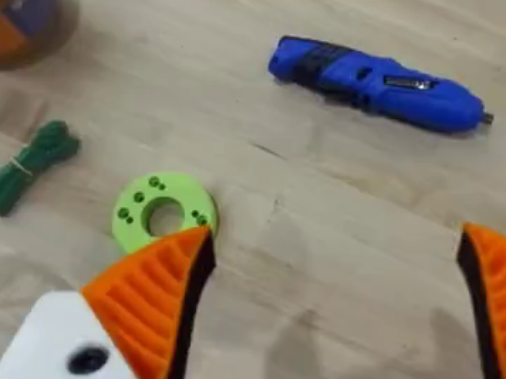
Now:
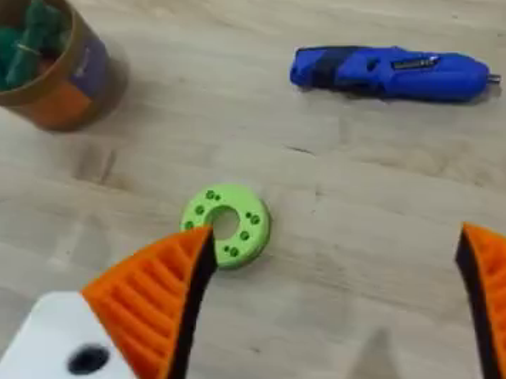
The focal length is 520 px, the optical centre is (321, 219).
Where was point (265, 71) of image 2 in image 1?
[240, 51]
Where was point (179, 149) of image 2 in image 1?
[126, 120]
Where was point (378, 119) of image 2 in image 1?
[356, 133]
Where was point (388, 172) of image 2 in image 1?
[358, 194]
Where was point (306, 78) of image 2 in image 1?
[286, 71]
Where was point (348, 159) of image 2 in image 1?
[317, 171]
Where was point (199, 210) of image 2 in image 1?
[138, 197]
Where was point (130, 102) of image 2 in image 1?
[74, 52]
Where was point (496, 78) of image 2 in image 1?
[489, 118]
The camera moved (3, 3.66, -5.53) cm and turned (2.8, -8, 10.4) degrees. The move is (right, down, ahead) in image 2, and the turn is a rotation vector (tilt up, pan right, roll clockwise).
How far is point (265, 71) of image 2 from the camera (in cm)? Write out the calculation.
Match in image 1: (240, 51)
Lens distortion: small
Corrected for the turn = (240, 51) rotated by (-2.8, 8, -10.4) degrees = (288, 91)
Parallax in x = 288 - 265 = 23 px
Pixels from centre = 288 - 321 = -33 px
Depth = (focal length × move right - pixels from centre × move ahead) / parallax = (520 × 3 - (-33) × (-5.53)) / 23 = (1560 - 182.49) / 23 = 1377.51 / 23 = 59.9 cm
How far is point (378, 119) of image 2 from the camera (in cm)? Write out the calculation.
Match in image 1: (356, 133)
Lens distortion: small
Corrected for the turn = (356, 133) rotated by (-2.8, 8, -10.4) degrees = (415, 146)
Parallax in x = 415 - 378 = 37 px
Pixels from centre = 415 - 321 = 94 px
Depth = (focal length × move right - pixels from centre × move ahead) / parallax = (520 × 3 - 94 × (-5.53)) / 37 = (1560 - (-519.82)) / 37 = 2079.82 / 37 = 56.2 cm
